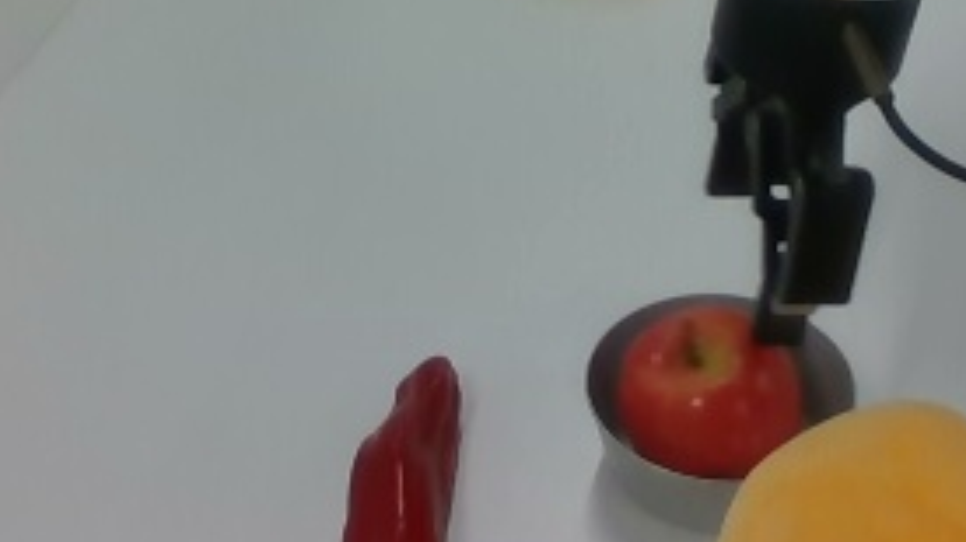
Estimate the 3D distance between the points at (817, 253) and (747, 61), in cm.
7.6
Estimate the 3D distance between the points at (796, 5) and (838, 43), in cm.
2.2
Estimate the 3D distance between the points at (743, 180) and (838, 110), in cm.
13.4
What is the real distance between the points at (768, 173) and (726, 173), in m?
0.098
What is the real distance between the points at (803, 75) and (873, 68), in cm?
2.7
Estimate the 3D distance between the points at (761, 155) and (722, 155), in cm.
9.2
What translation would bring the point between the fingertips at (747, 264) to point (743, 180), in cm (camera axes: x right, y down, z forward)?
0.4, -3.4, 2.9
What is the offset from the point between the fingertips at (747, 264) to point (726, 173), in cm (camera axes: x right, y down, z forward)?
-0.5, -3.7, 2.6
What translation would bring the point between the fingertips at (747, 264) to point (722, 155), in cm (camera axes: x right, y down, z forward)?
-0.7, -4.5, 2.0
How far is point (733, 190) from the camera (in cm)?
93.2
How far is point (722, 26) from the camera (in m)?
0.812
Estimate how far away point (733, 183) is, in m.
0.930
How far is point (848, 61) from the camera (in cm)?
78.6
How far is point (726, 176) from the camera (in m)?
0.927
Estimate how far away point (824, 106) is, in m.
0.798
